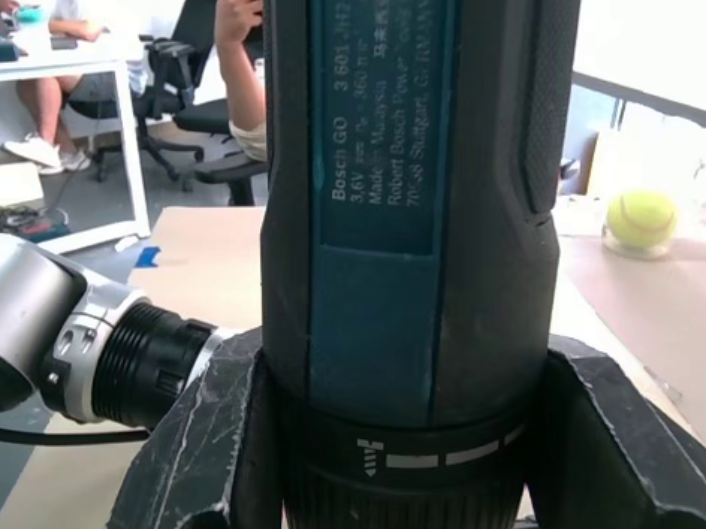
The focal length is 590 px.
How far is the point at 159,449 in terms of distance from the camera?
6.4 centimetres

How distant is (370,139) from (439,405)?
0.031m

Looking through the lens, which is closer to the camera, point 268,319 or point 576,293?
point 268,319

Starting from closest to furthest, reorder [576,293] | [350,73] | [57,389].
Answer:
[350,73] → [57,389] → [576,293]

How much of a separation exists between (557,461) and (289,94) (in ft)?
0.183

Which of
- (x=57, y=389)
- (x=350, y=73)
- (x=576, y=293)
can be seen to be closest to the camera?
(x=350, y=73)

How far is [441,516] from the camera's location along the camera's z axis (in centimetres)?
7.4

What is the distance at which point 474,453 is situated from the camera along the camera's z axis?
7.1 cm

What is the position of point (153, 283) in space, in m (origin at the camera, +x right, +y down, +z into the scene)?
(-0.170, 0.016, 0.497)

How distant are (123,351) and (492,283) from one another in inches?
8.95

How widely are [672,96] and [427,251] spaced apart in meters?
1.243

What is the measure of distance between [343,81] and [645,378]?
1.320ft

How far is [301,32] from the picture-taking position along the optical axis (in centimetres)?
6.1

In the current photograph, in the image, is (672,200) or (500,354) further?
(672,200)

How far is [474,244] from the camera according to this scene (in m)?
0.062

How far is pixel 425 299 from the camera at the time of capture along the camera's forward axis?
64 millimetres

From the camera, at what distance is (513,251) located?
63 mm

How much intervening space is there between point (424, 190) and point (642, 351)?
0.425m

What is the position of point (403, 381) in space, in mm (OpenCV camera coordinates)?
(6, 13, 67)

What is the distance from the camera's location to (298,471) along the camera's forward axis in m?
0.079

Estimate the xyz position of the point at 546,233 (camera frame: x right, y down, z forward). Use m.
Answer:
(0.022, -0.003, 0.066)

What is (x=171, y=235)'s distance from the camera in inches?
23.12

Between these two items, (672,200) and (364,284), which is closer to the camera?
(364,284)
